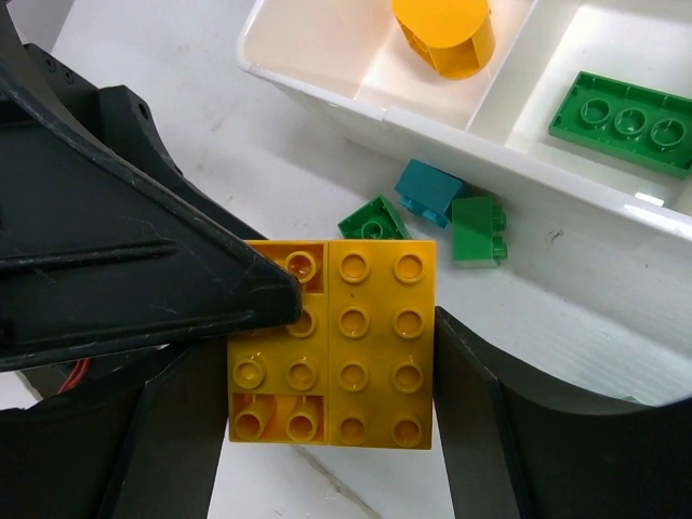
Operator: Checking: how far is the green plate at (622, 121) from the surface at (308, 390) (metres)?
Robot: around 0.194 meters
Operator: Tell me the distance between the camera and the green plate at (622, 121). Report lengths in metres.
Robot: around 0.202 meters
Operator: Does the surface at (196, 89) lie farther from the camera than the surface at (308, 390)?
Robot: yes
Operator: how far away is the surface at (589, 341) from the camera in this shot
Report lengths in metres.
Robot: around 0.207 meters
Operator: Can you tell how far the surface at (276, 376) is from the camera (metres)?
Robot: around 0.124 meters
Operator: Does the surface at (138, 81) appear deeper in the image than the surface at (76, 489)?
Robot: yes
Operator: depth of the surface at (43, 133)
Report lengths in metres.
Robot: around 0.105 meters
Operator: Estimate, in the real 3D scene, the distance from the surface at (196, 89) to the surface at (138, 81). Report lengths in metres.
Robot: around 0.076 meters
